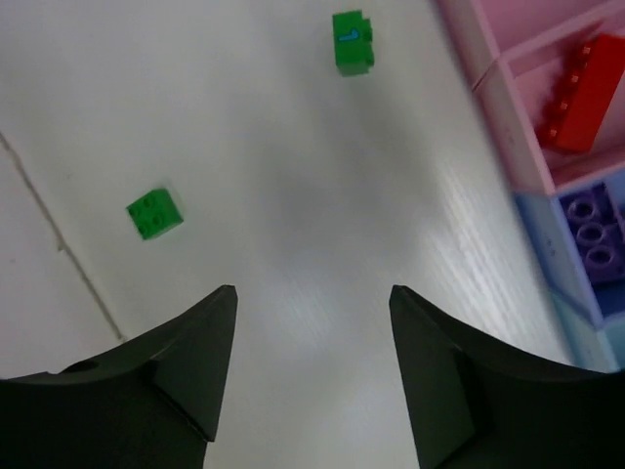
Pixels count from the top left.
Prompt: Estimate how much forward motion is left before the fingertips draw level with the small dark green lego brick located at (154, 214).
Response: 13.6 cm ahead.

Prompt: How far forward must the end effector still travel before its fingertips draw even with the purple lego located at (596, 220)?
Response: Estimated 6.8 cm.

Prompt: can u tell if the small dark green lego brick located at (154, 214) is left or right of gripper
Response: Pretty sure it's left.

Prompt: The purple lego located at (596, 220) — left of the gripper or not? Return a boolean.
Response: False

